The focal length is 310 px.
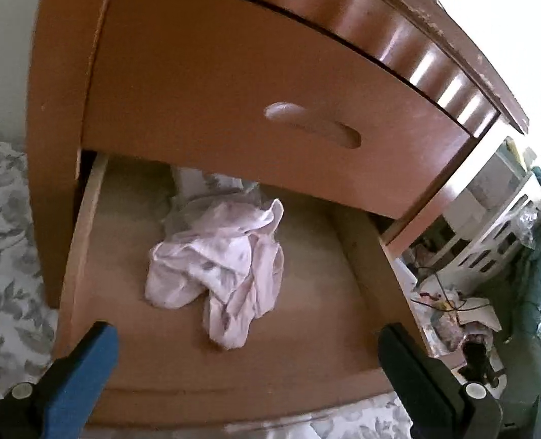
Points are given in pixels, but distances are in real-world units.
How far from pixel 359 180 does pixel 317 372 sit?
20.5 cm

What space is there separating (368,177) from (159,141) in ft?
0.682

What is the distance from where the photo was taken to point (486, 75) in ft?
0.696

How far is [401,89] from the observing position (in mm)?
242

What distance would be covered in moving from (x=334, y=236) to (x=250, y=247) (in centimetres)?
19.3

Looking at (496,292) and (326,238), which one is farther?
(496,292)

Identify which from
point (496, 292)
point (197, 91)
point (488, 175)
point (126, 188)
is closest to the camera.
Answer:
point (197, 91)

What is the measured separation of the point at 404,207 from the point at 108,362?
0.360m

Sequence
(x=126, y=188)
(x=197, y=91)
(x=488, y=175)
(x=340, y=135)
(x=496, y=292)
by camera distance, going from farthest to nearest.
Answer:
(x=496, y=292), (x=488, y=175), (x=126, y=188), (x=340, y=135), (x=197, y=91)

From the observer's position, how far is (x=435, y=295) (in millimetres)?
806

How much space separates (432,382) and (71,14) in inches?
9.97

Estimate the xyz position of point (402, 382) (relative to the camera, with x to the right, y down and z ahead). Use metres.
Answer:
(0.045, 0.053, 0.086)

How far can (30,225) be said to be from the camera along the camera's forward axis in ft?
1.327

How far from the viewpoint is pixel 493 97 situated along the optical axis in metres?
0.247

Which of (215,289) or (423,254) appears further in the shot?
(423,254)

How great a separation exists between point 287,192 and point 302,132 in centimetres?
19.4

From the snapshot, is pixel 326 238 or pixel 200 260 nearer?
pixel 200 260

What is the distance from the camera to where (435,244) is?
996 mm

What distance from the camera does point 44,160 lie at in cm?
20.2

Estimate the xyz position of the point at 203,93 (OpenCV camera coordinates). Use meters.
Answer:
(-0.047, -0.093, 0.212)

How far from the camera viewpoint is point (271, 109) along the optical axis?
23.6cm

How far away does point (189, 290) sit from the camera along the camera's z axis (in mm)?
272

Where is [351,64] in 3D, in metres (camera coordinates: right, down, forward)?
(0.066, -0.122, 0.218)
